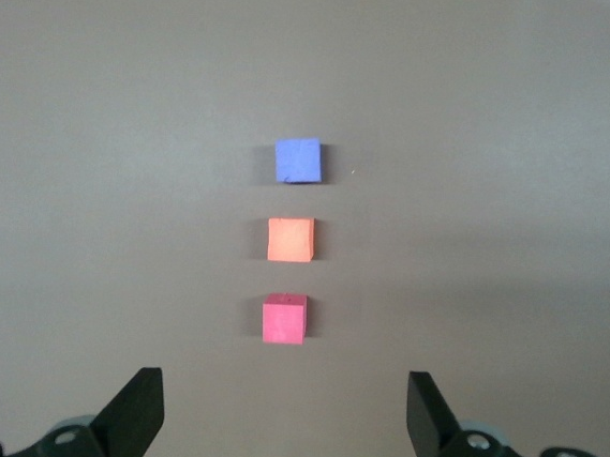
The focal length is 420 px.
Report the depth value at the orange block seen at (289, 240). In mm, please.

~600mm

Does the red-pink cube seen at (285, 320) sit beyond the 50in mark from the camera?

no

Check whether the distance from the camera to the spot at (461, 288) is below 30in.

yes

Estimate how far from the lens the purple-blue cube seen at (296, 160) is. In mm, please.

~587mm

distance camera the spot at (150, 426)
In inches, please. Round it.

~5in

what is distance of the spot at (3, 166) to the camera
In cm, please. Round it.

~68cm

